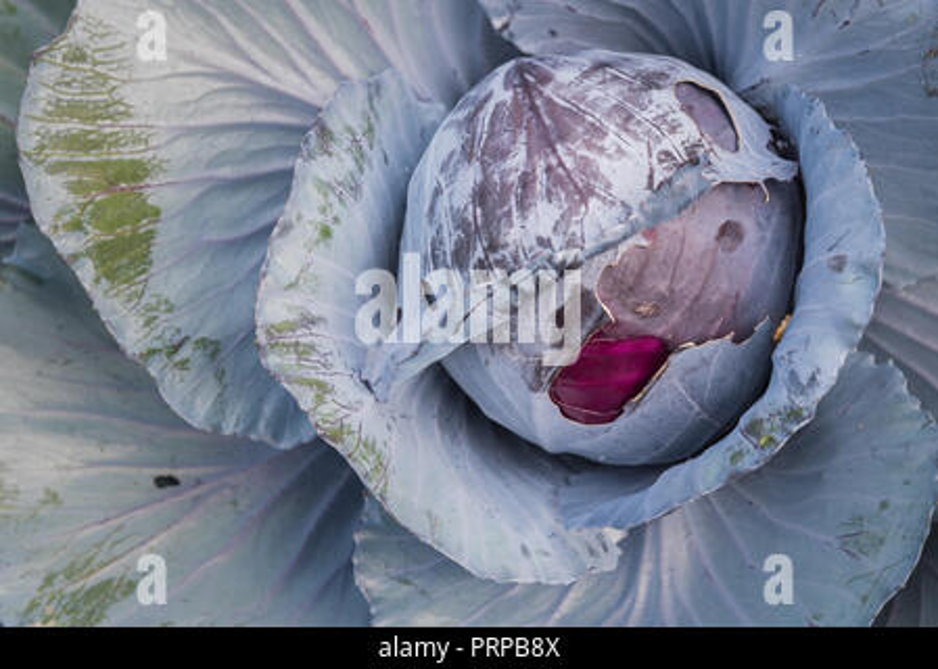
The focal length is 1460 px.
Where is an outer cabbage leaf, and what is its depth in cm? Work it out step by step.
Pixel: (425, 410)
Edge pixels: (303, 143), (500, 578)
Size in pixels = sqrt((500 - 303)^2 + (578 - 143)^2) = 478 px
Physical size ≈ 19.0 cm
Distance = focal length * physical size / size in pixels = 1460 * 19.0 / 478 = 58.0 cm
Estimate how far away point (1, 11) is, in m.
0.660
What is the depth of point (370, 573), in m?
0.625
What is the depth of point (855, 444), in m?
0.571
